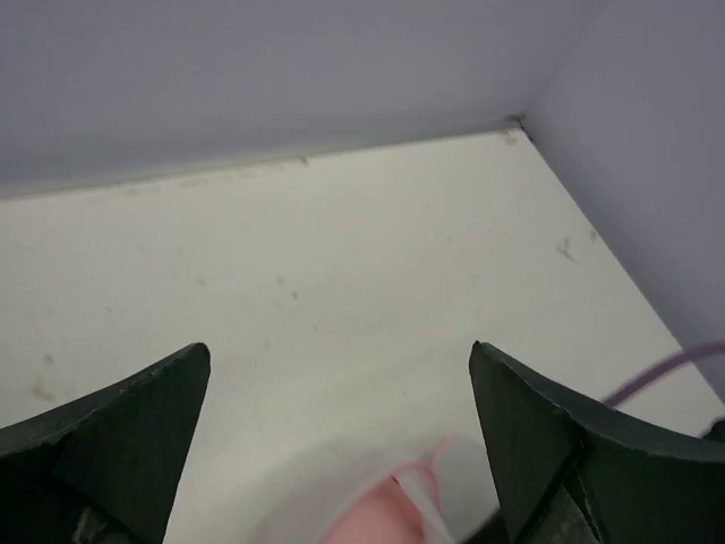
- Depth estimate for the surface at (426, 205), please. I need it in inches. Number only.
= 26.4
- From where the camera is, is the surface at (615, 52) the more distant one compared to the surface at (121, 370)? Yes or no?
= Yes
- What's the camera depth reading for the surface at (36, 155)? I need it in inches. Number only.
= 19.8
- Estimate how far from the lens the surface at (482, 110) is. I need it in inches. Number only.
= 31.3
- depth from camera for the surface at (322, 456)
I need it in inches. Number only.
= 17.9
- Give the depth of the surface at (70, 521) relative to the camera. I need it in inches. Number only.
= 3.0
